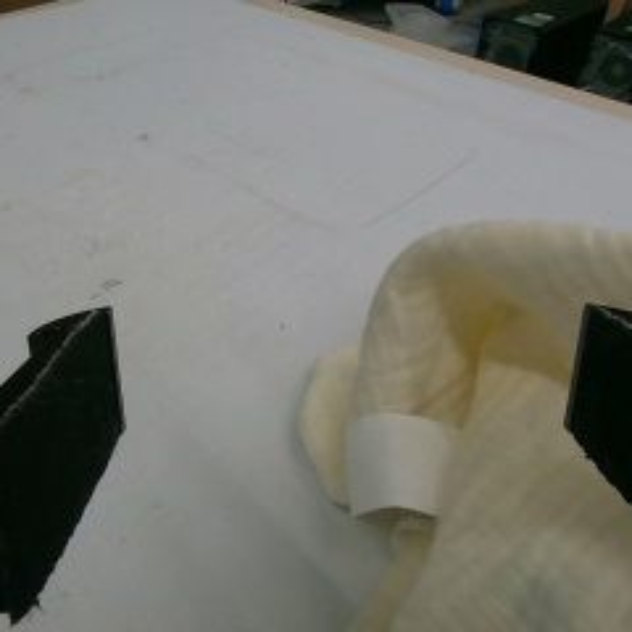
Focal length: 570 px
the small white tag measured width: 2.8 centimetres.
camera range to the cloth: 16.0 centimetres.
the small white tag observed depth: 15.7 centimetres.
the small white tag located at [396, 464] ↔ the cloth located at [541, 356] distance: 5.1 centimetres.
